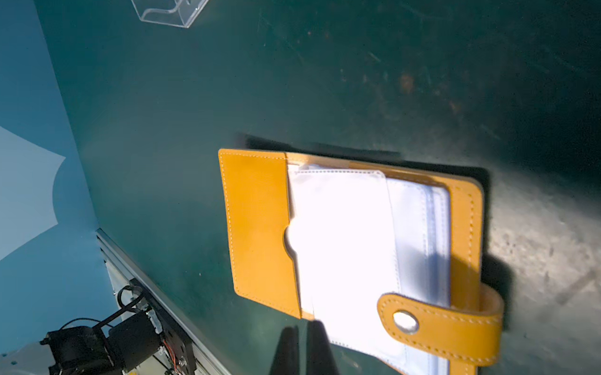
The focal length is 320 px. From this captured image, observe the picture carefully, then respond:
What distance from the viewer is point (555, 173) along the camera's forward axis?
0.340 ft

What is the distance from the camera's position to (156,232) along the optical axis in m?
0.41

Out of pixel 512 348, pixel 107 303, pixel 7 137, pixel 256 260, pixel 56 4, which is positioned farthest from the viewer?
pixel 107 303

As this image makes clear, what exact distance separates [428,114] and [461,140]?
0.01m

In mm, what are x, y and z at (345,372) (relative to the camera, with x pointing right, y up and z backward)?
(29, -111, -217)

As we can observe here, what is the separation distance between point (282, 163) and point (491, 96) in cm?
10.8

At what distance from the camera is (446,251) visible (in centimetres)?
13.0

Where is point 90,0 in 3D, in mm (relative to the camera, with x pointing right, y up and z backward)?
(-235, 197, -332)

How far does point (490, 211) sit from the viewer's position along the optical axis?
0.12 metres

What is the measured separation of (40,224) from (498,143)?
2.568 ft

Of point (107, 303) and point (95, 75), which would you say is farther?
point (107, 303)

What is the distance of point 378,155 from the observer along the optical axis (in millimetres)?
146

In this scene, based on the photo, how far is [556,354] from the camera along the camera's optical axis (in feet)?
0.40

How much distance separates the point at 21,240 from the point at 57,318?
0.18 meters

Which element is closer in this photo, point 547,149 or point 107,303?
point 547,149

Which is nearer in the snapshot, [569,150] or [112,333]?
[569,150]

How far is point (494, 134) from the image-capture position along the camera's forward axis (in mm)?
111

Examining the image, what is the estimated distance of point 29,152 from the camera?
58.1 centimetres

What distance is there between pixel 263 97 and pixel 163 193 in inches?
8.45

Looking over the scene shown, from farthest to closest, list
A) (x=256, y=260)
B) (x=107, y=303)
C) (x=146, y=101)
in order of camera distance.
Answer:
1. (x=107, y=303)
2. (x=146, y=101)
3. (x=256, y=260)

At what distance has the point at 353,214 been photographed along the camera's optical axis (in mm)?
154

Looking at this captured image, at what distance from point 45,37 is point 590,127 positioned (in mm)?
723

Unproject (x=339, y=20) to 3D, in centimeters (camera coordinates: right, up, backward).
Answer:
(1.7, 7.0, -13.6)
